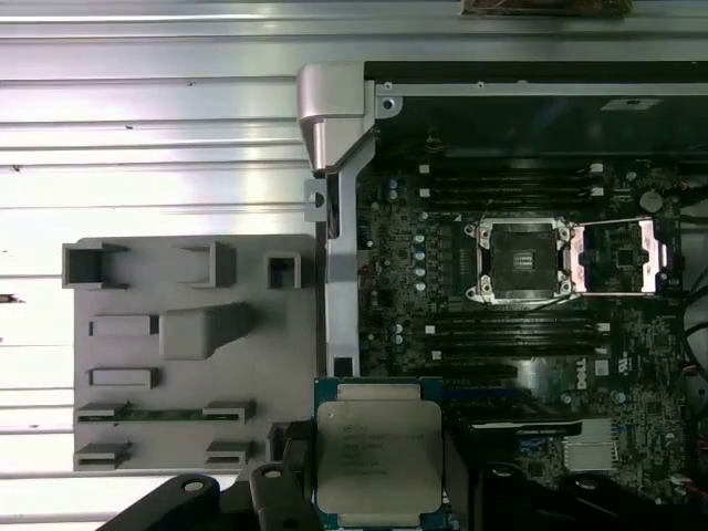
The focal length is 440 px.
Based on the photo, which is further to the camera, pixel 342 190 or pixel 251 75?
pixel 251 75

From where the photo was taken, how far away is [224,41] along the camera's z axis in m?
0.406

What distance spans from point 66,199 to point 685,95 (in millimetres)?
478

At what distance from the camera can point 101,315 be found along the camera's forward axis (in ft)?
1.253

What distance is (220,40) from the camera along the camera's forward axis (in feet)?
1.331

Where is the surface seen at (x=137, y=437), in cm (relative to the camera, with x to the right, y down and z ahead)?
(-19.3, 14.9, 38.8)

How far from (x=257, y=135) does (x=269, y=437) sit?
0.269 metres

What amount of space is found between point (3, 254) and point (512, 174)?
1.538 feet

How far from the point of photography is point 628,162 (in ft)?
1.274

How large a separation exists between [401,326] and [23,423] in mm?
354

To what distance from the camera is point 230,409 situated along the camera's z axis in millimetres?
366

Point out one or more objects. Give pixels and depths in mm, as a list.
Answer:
- socket (519, 259): 381 mm
- green motherboard (420, 331): 380 mm
- cpu (381, 460): 143 mm

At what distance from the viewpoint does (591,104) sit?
0.275 m

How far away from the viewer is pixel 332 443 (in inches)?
5.67

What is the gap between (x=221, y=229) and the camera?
0.400m

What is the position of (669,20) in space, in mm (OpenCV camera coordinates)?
(300, -237, 411)

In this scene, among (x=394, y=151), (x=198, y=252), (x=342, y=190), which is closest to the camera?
(x=342, y=190)

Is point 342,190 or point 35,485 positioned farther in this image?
point 35,485
